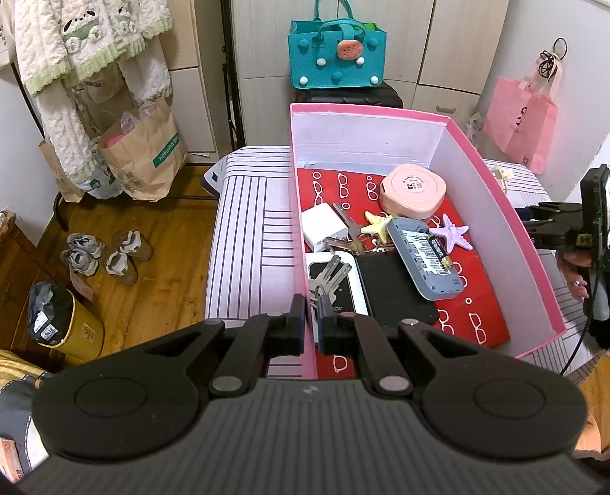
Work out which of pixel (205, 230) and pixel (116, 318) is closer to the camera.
pixel (116, 318)

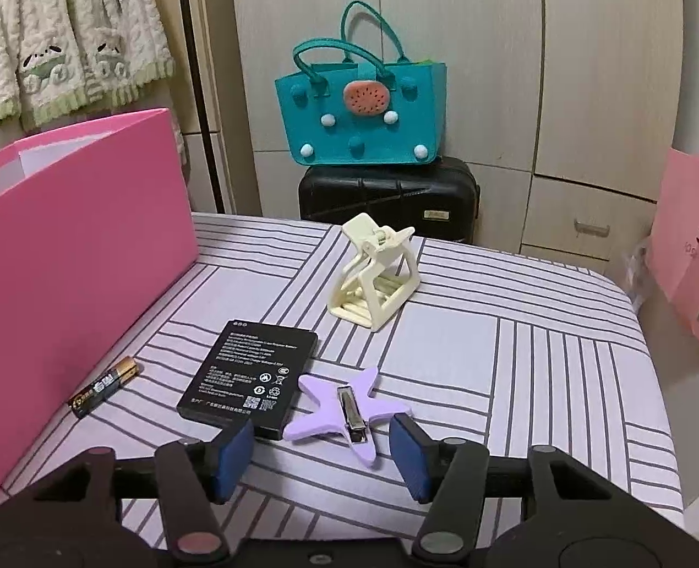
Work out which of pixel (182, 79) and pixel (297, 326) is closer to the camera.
pixel (297, 326)

